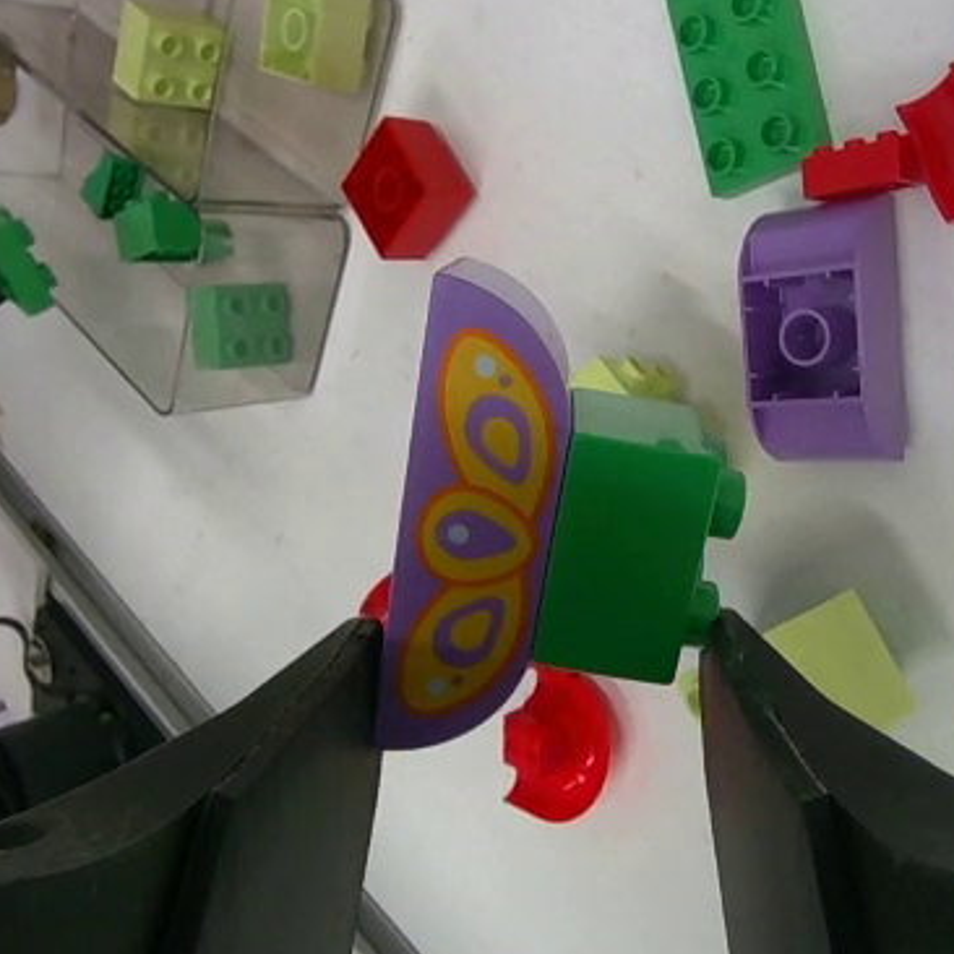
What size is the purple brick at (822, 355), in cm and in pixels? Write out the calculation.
Actual span ≈ 5.7 cm
Edges: (815, 210), (828, 457)
Span in the image = √((828 - 815)² + (457 - 210)²) = 247 px
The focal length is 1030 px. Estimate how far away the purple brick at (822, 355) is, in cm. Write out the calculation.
Depth = focal length × actual span / span in the image = 1030 × 5.7 / 247 = 23.8 cm
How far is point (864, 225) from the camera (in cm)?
22.9
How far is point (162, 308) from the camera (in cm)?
43.9
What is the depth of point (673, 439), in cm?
13.2
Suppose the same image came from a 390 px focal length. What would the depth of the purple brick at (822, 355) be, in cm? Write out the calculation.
Depth = focal length × actual span / span in the image = 390 × 5.7 / 247 = 9.0 cm
